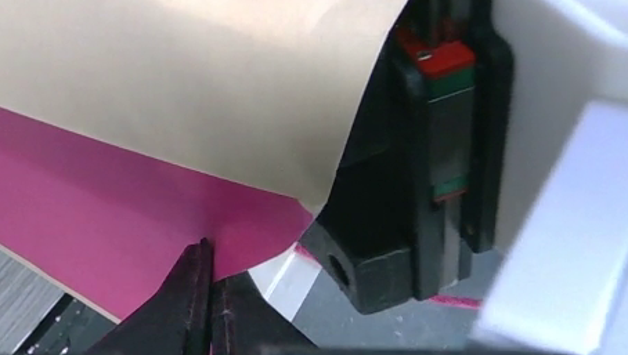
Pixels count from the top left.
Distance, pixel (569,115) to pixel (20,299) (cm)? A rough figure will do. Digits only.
33
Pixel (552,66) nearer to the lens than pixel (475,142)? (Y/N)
Y.
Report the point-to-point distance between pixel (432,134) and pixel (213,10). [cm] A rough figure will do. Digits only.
4
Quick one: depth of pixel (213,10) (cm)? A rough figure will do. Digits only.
10
